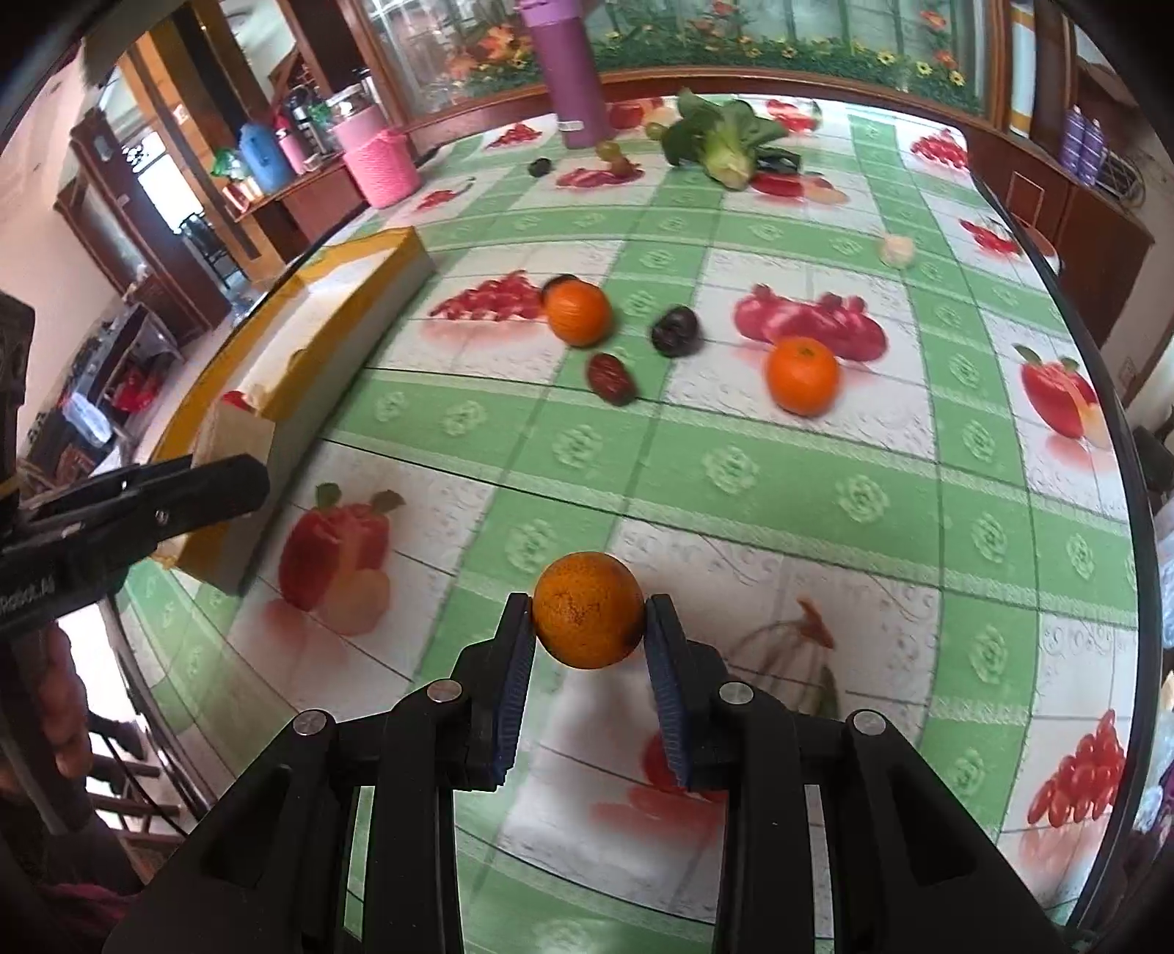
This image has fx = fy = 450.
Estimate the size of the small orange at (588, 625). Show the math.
Actual size ~ 3.1 cm
Endpoints: (588, 551), (588, 670)
Size in the image = 670 - 551 = 119 px
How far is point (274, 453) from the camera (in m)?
0.214
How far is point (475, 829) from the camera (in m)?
0.127
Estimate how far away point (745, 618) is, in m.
0.146
